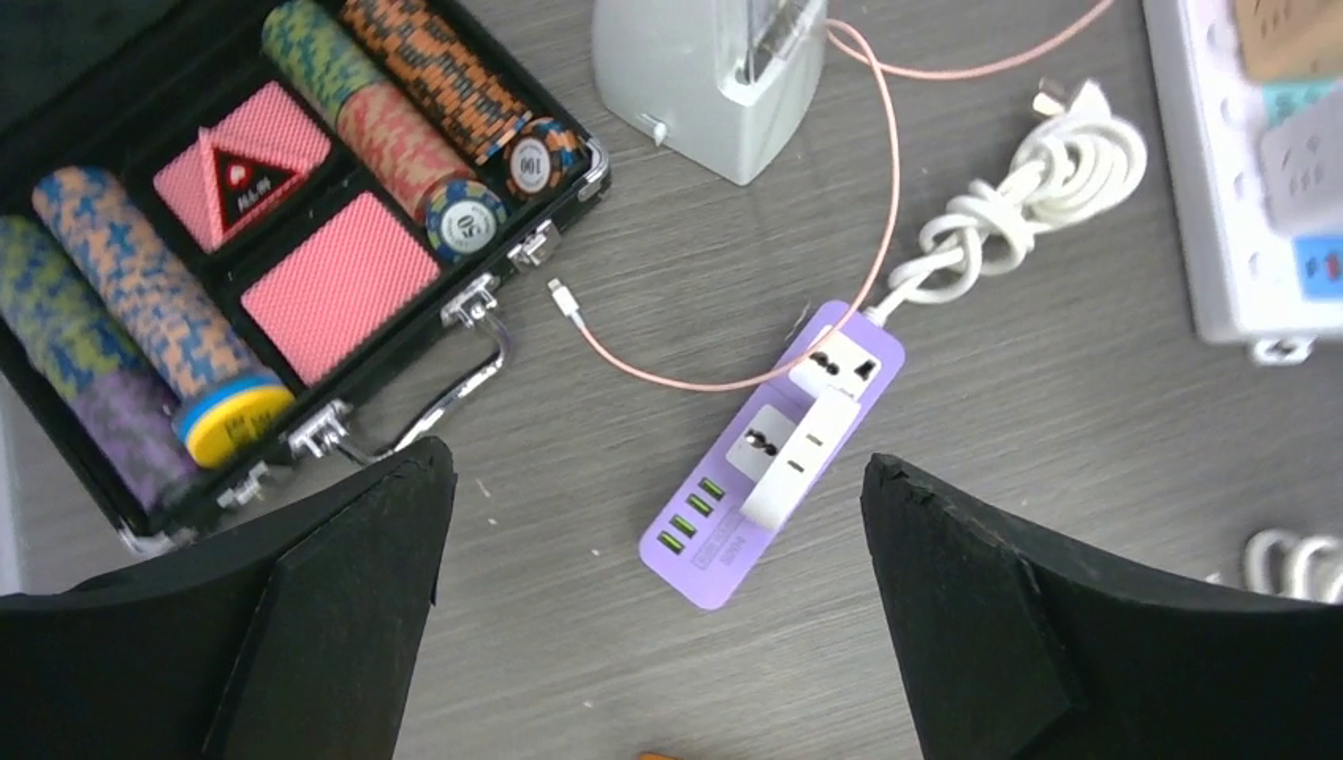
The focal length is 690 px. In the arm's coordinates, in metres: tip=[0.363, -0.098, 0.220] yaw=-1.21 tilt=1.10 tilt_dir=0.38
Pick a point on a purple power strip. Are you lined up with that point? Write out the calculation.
Purple power strip: pixel (702, 550)
Spot straight below the gripper: (677, 504)
Error right in the picture ≈ 0.012 m
Error up in the picture ≈ -0.020 m
Picture right, in the arm's axes = (cos(yaw), sin(yaw)) = (cos(-1.21), sin(-1.21)) = (0.353, -0.936)
Picture up, in the arm's axes = (-sin(yaw), cos(yaw)) = (0.936, 0.353)
Move = error right × picture right + error up × picture up = 0.012 × (0.353, -0.936) + (-0.020) × (0.936, 0.353) = (-0.014, -0.018) m
New position = tip + move = (0.363, -0.098) + (-0.014, -0.018) = (0.349, -0.116) m
Length of the move = √((-0.014)² + (-0.018)²) = 0.023 m
Lined up (within 0.02 m)? 0.023 ≥ 0.02, so no
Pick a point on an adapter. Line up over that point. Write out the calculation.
Adapter: pixel (822, 396)
Spot straight below the gripper: (677, 504)
Error right in the picture ≈ 0.059 m
Error up in the picture ≈ 0.040 m
Picture right, in the arm's axes = (cos(yaw), sin(yaw)) = (cos(-1.21), sin(-1.21)) = (0.353, -0.936)
Picture up, in the arm's axes = (-sin(yaw), cos(yaw)) = (0.936, 0.353)
Move = error right × picture right + error up × picture up = 0.059 × (0.353, -0.936) + 0.040 × (0.936, 0.353) = (0.058, -0.041) m
New position = tip + move = (0.363, -0.098) + (0.058, -0.041) = (0.421, -0.139) m
Length of the move = √(0.058² + (-0.041)²) = 0.071 m
Lined up to begin with (within 0.02 m)? 0.071 ≥ 0.02, so no
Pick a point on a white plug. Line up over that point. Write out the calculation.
White plug: pixel (808, 450)
Spot straight below the gripper: (677, 504)
Error right in the picture ≈ 0.053 m
Error up in the picture ≈ 0.018 m
Picture right, in the arm's axes = (cos(yaw), sin(yaw)) = (cos(-1.21), sin(-1.21)) = (0.353, -0.936)
Picture up, in the arm's axes = (-sin(yaw), cos(yaw)) = (0.936, 0.353)
Move = error right × picture right + error up × picture up = 0.053 × (0.353, -0.936) + 0.018 × (0.936, 0.353) = (0.036, -0.043) m
New position = tip + move = (0.363, -0.098) + (0.036, -0.043) = (0.399, -0.141) m
Length of the move = √(0.036² + (-0.043)²) = 0.056 m
Lined up to begin with (within 0.02 m)? 0.056 ≥ 0.02, so no
